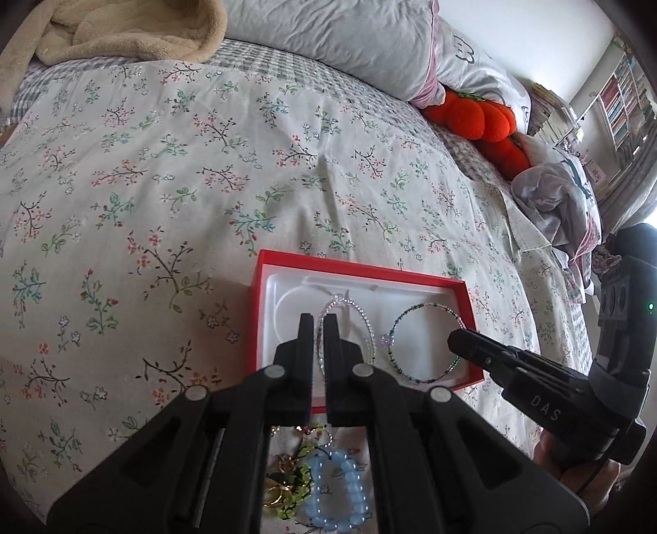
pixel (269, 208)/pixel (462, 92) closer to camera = pixel (269, 208)
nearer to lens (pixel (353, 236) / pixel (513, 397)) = pixel (513, 397)
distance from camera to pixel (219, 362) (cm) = 15
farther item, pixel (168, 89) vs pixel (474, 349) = pixel (168, 89)
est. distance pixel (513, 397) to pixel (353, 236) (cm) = 20
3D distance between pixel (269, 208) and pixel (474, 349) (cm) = 21
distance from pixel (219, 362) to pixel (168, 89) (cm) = 34
